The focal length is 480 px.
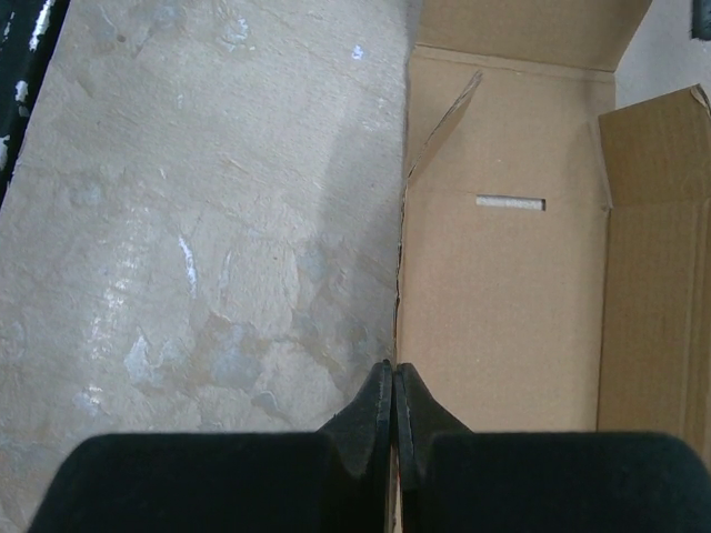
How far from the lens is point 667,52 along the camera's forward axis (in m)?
0.197

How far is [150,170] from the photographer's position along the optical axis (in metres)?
0.177

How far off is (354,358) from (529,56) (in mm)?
139

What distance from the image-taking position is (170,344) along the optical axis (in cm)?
17.9

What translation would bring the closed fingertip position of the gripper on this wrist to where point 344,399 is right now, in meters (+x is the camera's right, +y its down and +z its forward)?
(-0.016, 0.023, 0.039)

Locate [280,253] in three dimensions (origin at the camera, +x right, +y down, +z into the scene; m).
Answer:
(-0.027, -0.005, 0.182)

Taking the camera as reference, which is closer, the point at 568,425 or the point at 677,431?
the point at 677,431

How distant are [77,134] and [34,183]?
22 millimetres

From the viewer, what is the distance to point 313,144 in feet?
0.600

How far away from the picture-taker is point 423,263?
0.186m

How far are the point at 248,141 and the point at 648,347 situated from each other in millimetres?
167

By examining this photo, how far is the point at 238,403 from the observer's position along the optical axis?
0.182 meters

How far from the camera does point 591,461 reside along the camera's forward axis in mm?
31

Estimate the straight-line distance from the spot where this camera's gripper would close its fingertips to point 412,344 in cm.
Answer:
4.0

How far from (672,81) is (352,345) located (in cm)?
17.9

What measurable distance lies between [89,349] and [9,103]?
86 mm

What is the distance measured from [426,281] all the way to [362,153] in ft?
0.179

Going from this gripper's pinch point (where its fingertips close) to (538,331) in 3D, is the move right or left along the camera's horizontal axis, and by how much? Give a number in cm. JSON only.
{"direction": "right", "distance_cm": 6.2}

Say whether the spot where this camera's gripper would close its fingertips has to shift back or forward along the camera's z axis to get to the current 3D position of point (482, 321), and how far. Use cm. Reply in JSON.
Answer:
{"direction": "forward", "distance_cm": 4.0}

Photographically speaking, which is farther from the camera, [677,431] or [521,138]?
[521,138]

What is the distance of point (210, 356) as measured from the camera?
18.1 cm

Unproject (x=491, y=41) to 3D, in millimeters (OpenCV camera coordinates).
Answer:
(53, -88, 184)

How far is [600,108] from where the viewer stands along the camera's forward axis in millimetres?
191

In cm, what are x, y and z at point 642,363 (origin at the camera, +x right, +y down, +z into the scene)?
(10.9, 3.7, 17.2)
